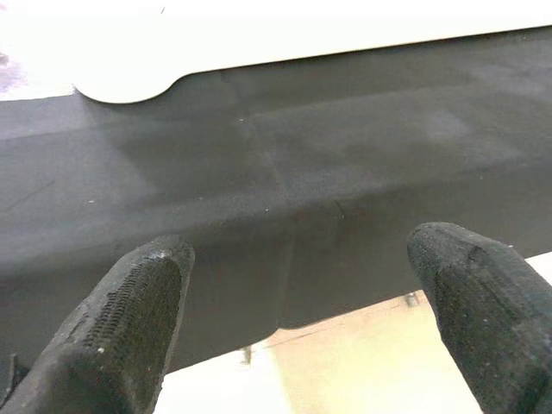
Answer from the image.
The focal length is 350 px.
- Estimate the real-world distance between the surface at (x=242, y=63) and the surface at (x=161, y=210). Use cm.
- around 11.8cm
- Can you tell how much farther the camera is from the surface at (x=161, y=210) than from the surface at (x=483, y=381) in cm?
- around 9.8cm
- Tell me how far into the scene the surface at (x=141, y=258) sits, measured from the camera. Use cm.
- around 8.0cm
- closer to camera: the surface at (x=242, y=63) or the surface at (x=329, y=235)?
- the surface at (x=329, y=235)
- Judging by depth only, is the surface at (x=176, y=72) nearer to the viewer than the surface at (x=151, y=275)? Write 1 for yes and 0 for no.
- 0
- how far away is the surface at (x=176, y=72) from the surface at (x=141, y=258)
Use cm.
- around 16.8cm
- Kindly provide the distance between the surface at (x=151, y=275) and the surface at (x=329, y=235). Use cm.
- around 12.4cm
